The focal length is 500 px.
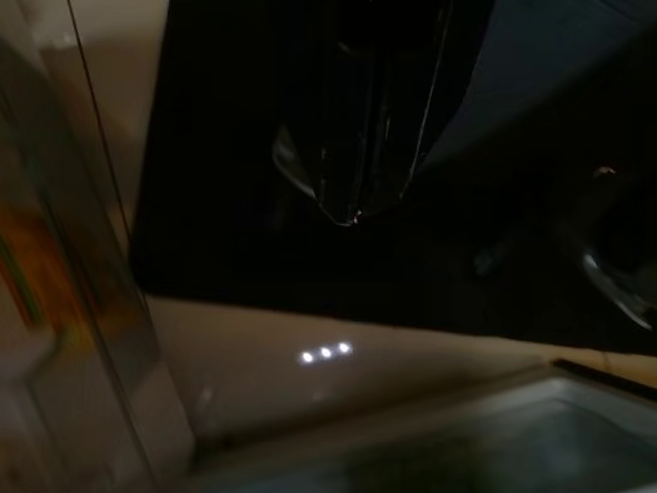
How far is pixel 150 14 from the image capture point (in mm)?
652

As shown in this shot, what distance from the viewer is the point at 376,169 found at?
0.090 meters

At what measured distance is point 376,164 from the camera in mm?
89

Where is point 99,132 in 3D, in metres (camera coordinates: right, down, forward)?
(-0.300, -0.150, 0.640)

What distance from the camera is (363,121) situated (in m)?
0.080

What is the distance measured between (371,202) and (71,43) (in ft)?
2.259

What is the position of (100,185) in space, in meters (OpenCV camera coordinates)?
(-0.297, -0.079, 0.635)

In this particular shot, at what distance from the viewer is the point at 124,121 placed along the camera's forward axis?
644mm

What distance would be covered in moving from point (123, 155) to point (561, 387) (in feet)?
2.195

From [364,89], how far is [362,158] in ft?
0.048

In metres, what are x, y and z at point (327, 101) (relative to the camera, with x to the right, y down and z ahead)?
(0.000, -0.022, 0.077)

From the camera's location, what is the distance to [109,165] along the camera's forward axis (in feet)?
2.099

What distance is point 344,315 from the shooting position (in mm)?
684

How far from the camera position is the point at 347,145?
84mm

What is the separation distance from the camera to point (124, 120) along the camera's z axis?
2.115 ft
